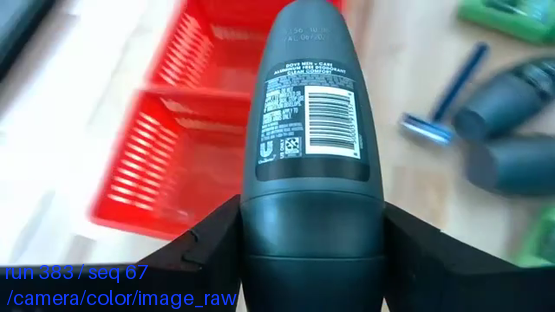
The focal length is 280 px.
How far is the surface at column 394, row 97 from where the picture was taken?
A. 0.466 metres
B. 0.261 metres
B
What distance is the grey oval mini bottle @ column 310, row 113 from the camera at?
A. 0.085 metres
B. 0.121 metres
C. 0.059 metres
A
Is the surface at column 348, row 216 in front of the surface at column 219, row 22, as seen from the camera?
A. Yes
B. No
A
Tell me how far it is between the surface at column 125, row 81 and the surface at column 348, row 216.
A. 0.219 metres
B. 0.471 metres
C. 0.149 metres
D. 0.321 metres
D
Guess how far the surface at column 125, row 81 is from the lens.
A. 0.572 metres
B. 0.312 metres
B
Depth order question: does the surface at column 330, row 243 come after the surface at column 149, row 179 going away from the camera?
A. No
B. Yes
A
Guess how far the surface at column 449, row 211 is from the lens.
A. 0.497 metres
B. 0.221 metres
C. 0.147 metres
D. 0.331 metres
B
